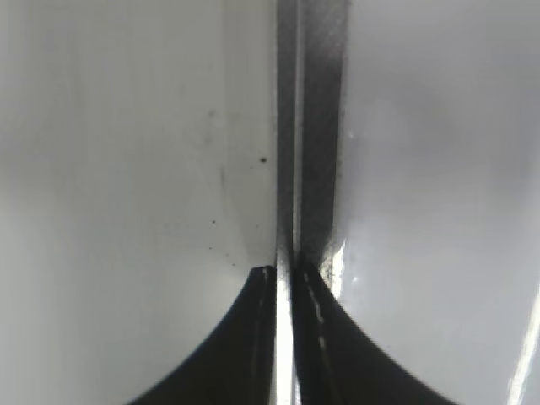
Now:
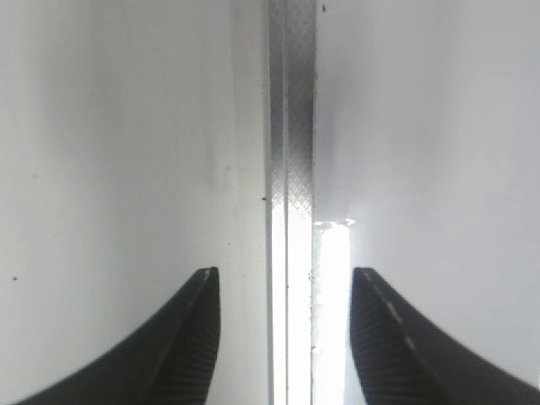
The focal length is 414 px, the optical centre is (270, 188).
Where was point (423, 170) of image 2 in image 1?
[505, 112]
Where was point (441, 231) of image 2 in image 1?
[521, 204]
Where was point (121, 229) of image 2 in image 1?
[44, 200]
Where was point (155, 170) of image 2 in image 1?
[88, 110]
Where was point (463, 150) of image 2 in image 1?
out of view
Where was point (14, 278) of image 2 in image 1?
out of view
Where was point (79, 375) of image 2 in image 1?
on the gripper
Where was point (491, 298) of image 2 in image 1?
out of view
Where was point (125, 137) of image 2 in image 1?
[35, 57]
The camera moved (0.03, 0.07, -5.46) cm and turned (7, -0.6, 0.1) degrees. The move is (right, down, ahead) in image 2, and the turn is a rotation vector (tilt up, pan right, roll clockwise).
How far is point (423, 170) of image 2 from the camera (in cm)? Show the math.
In image 1: (505, 112)
Lens distortion: small
With the camera's turn undone = (505, 112) rotated by (-7, 0.6, -0.1) degrees = (507, 163)
Shift in x = 507 − 423 = 84 px
Pixels from centre = 507 − 270 = 237 px
Depth = (focal length × move right − pixels from centre × move ahead) ÷ shift = (414 × 0.03 − 237 × (-5.46)) ÷ 84 = (12.42 − (-1294.02)) ÷ 84 = 1306.44 ÷ 84 = 15.6 cm
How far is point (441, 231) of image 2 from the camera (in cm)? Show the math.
In image 1: (521, 204)
Lens distortion: small
With the camera's turn undone = (521, 204) rotated by (-7, 0.6, -0.1) degrees = (530, 255)
Shift in x = 530 − 441 = 89 px
Pixels from centre = 530 − 270 = 260 px
Depth = (focal length × move right − pixels from centre × move ahead) ÷ shift = (414 × 0.03 − 260 × (-5.46)) ÷ 89 = (12.42 − (-1419.6)) ÷ 89 = 1432.02 ÷ 89 = 16.1 cm
